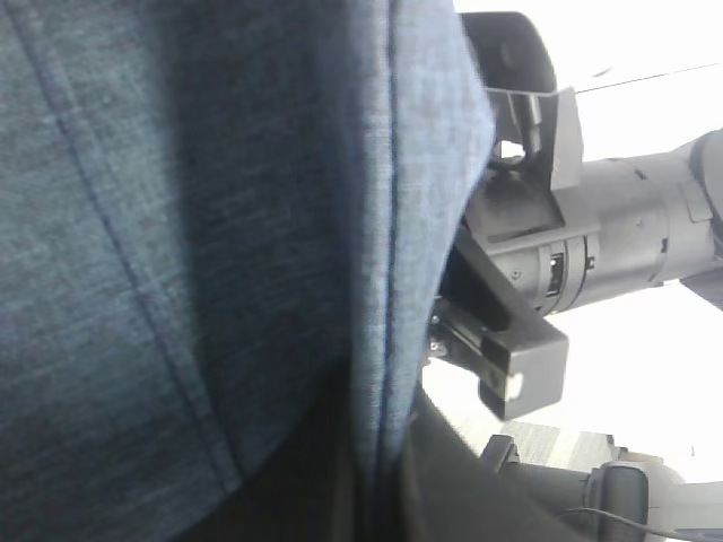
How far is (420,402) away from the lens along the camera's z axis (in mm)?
94

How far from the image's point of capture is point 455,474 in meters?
0.076

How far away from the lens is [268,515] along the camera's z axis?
6.6 centimetres

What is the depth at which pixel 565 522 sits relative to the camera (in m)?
0.531

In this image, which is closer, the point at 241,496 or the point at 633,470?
the point at 241,496

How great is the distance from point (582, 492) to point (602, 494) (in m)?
0.018

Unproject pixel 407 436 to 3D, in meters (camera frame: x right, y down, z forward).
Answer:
(0.007, 0.028, 0.085)

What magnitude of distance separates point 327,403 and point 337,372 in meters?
0.013

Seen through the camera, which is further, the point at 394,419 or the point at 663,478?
the point at 663,478

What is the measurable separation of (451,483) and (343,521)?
0.053ft

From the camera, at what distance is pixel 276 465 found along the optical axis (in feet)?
0.256

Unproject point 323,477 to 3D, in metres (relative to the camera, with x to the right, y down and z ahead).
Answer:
(-0.005, 0.030, 0.075)

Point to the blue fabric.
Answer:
(225, 225)

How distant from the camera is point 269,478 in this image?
75 millimetres

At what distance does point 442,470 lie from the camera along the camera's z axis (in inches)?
3.01

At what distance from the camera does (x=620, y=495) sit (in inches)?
21.46

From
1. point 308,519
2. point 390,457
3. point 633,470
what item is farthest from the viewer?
point 633,470
